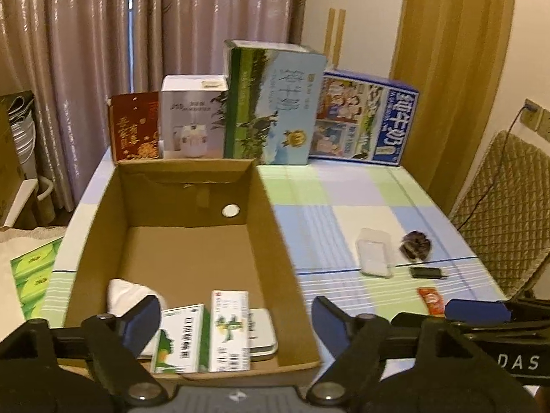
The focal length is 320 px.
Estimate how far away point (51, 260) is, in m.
0.675
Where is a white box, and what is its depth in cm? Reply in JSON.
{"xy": [229, 334], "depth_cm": 32.0}
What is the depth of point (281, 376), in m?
0.220
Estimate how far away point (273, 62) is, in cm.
56.8
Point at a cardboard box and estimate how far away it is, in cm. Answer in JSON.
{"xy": [159, 232], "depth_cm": 52.1}
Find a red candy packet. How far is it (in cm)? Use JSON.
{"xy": [430, 296], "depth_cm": 43.6}
